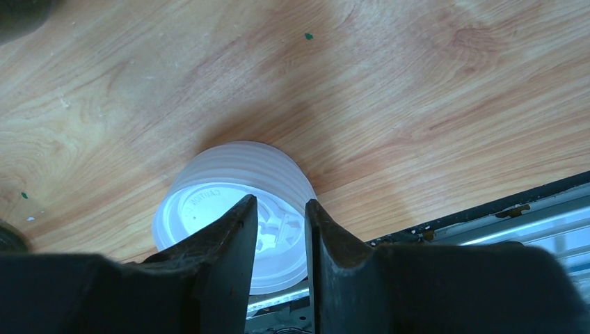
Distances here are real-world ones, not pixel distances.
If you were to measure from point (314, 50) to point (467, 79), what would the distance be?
0.08 m

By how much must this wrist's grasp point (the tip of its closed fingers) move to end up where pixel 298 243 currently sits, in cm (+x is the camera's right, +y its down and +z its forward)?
(1.0, 2.8, 2.8)

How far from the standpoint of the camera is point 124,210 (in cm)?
22.3

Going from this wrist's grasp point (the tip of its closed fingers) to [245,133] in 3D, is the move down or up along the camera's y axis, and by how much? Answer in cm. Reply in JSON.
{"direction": "up", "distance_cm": 3.7}

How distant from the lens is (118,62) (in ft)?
0.53

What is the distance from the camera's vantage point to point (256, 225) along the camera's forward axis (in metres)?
0.15

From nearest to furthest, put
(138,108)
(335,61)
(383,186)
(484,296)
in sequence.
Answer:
(484,296), (335,61), (138,108), (383,186)

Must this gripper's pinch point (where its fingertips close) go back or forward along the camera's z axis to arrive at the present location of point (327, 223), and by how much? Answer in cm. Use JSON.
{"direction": "back", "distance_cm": 4.6}

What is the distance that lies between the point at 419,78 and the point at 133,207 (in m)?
0.21

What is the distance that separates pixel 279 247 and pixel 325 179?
0.172ft

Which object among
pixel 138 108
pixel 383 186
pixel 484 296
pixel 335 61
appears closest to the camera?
pixel 484 296

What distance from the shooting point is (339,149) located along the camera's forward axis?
0.602 ft

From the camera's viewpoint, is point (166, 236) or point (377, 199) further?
point (377, 199)

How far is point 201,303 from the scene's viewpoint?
62 mm

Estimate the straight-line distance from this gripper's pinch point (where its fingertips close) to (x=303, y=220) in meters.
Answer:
0.02

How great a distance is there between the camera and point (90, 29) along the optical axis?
5.98 inches

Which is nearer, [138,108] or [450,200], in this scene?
[138,108]

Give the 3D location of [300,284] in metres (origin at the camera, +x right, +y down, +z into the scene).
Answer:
(0.008, 0.107, 0.269)

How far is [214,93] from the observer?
6.61 inches

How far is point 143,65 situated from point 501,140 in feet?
0.68

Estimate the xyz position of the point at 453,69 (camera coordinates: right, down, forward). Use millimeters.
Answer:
(84, -49, 154)

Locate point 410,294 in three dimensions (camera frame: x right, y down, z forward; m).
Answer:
(0.012, 0.013, 0.031)

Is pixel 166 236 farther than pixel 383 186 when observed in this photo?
No

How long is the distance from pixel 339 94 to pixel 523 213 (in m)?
0.18

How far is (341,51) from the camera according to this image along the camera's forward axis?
152mm

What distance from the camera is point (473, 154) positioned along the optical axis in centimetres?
18.1

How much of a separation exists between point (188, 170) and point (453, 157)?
0.16 meters
